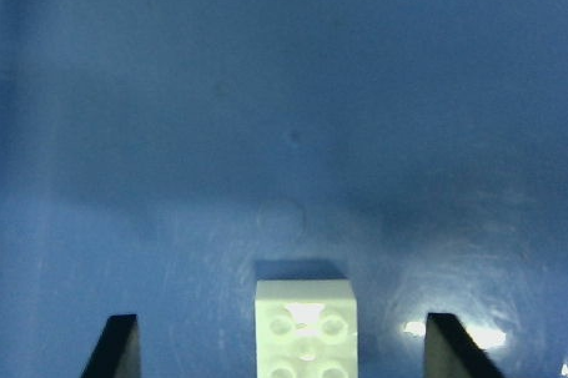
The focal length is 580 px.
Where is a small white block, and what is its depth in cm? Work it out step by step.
Position in the image: (306, 337)
Edge pixels: (256, 337), (357, 337)
Span in the image = 357 - 256 = 101 px
True span ~ 3.3 cm
Depth = focal length * true span / span in the image = 580 * 3.3 / 101 = 19.0 cm
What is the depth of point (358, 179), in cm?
20.2
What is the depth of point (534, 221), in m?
0.20
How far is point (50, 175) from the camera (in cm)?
20.9
